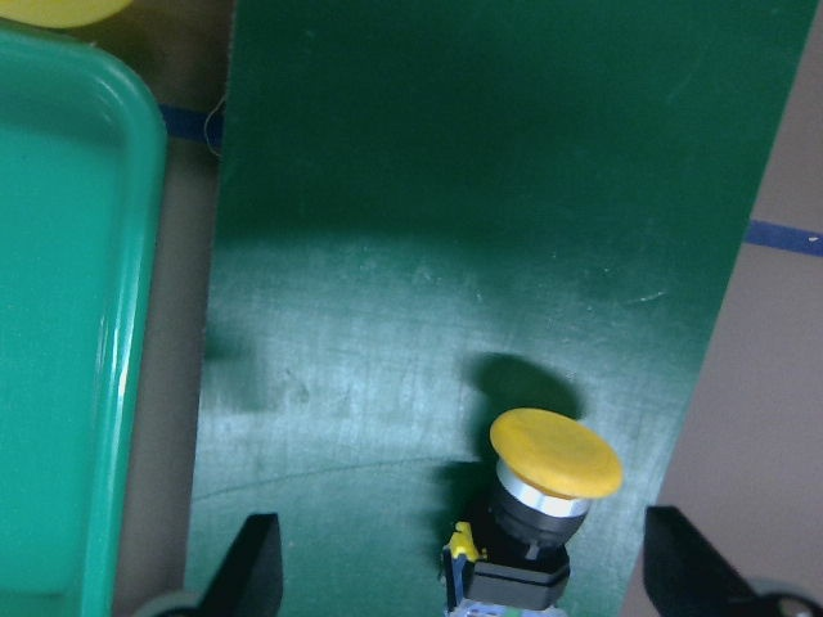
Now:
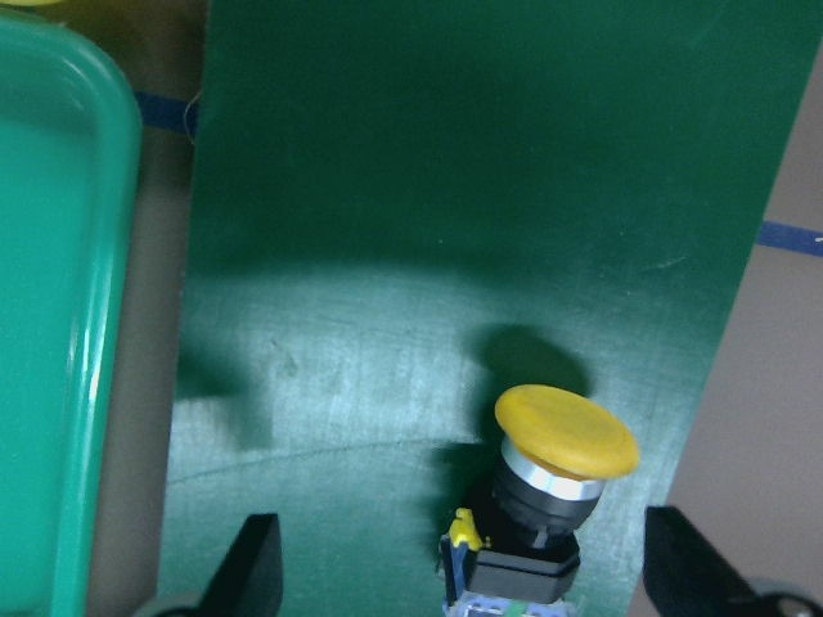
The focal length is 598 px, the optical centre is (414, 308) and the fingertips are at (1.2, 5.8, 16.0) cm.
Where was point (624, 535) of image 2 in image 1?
[613, 546]
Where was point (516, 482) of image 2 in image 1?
[509, 499]
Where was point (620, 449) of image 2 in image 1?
[604, 470]
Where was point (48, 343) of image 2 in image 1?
[78, 342]
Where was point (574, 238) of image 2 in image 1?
[562, 275]
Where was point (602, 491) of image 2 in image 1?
[590, 507]
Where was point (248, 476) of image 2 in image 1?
[265, 492]
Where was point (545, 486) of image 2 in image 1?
[536, 504]
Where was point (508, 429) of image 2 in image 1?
[501, 452]
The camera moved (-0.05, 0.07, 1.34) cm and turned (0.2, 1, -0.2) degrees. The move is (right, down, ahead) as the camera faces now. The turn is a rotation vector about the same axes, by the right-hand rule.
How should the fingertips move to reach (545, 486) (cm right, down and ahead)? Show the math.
In image 1: (536, 504)
Lens distortion: too large to triangulate
Estimated depth ≈ 16.0 cm
Right of the camera = (x - centre x) * depth / focal length = (545 - 414) * 16.0 / 598 = 3.5 cm
Down from the camera = (y - centre y) * depth / focal length = (486 - 308) * 16.0 / 598 = 4.8 cm
From the fingertips = (right, down, depth) - fingertips = (3.5, 4.8, 16.0) - (1.2, 5.8, 16.0) = (2.3, -1.0, 0.0) cm
Would the fingertips close on that exact spot? maybe
